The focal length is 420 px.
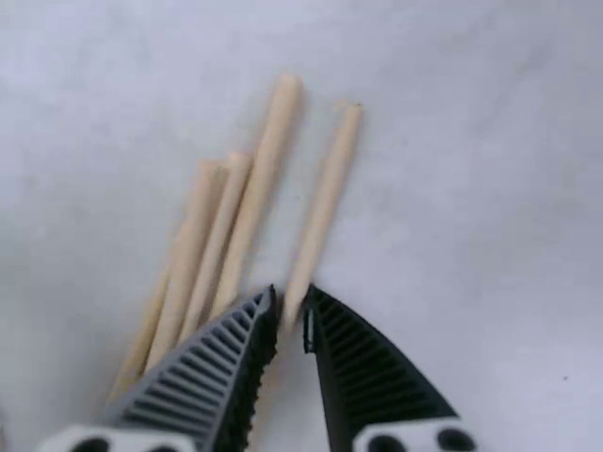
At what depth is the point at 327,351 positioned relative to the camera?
0.335 ft

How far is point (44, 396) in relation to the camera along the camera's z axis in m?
0.144

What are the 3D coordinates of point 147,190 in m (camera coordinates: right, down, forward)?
(-0.041, -0.010, 0.112)

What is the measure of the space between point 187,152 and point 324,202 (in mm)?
37

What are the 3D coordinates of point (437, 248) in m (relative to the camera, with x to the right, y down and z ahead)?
(0.039, 0.006, 0.121)

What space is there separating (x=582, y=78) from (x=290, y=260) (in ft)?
0.282

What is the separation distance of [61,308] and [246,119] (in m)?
0.081

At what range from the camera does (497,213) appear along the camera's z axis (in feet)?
0.383

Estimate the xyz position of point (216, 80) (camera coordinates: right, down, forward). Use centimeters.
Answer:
(-2.0, -3.4, 10.0)

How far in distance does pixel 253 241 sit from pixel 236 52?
4.9 cm

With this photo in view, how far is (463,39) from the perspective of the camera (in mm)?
97

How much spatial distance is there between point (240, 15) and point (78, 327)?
10.2 cm

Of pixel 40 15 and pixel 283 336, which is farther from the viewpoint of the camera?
pixel 283 336

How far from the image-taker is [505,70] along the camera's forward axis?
0.100m

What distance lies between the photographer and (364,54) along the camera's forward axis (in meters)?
0.098

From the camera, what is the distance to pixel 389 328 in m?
0.134

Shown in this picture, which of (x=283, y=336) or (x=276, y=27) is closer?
(x=276, y=27)

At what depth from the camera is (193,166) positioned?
109 millimetres

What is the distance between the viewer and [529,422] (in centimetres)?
15.3

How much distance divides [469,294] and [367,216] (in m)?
0.042
